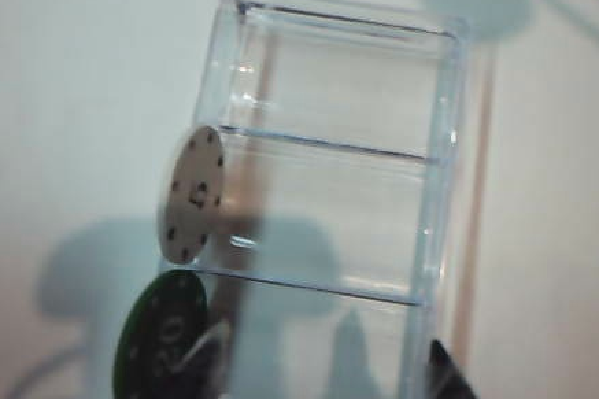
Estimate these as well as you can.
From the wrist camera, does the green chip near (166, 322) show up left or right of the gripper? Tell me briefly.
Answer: Left for the green chip near (166, 322).
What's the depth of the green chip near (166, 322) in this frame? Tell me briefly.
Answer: Roughly 16.1 centimetres.
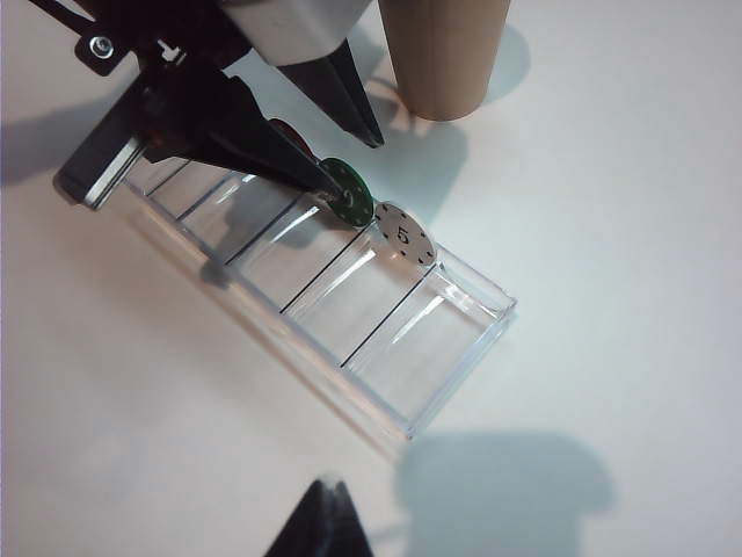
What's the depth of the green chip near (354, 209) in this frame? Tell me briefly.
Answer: Roughly 26.8 centimetres.
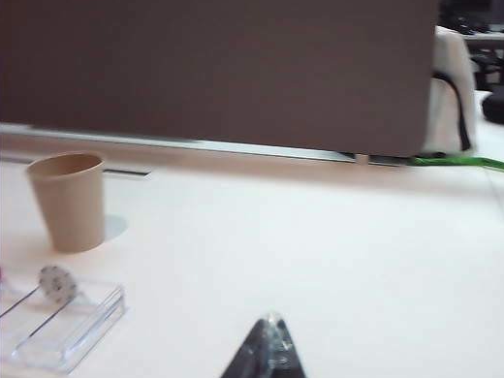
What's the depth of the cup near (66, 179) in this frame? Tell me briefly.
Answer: Roughly 44.1 centimetres.
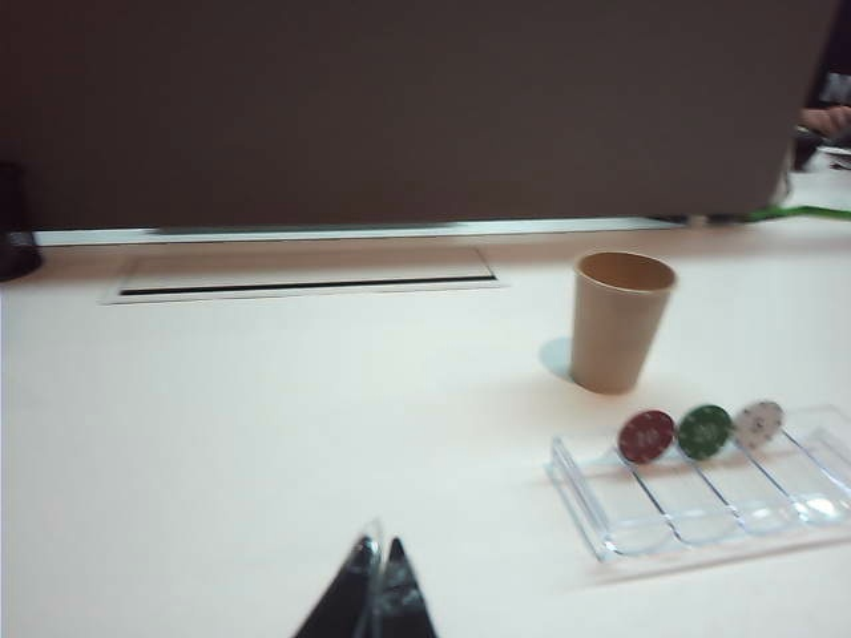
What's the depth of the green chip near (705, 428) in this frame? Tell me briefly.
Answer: Roughly 38.8 centimetres.
